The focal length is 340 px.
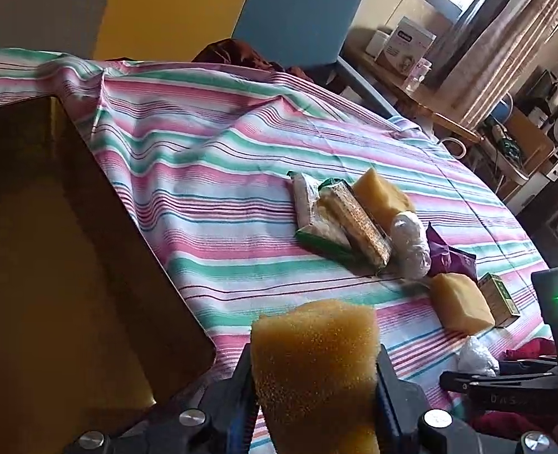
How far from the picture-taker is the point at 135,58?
809mm

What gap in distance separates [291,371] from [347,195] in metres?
0.277

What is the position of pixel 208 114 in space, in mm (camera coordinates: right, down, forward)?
(-92, -145, 420)

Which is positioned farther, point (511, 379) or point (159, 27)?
point (159, 27)

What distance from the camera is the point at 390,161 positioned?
577 millimetres

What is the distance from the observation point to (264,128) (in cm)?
45.1

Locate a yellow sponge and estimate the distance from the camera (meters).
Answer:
(316, 397), 0.087 meters

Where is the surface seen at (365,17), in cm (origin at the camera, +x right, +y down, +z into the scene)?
(35.0, -92.9, 126.5)

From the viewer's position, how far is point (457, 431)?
61mm

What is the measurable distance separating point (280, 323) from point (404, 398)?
1.62 inches

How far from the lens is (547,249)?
2091mm

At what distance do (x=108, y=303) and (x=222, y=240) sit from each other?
4.27 inches

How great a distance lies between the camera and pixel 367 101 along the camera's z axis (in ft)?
3.062

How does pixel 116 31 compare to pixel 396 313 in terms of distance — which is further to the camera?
pixel 116 31

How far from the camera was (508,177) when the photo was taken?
163.1cm

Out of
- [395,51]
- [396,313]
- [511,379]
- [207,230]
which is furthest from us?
[395,51]

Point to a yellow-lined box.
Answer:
[15,263]

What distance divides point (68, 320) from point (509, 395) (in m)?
0.295

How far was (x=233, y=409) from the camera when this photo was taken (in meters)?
0.078

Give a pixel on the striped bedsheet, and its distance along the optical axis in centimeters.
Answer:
(221, 185), 33.0 centimeters
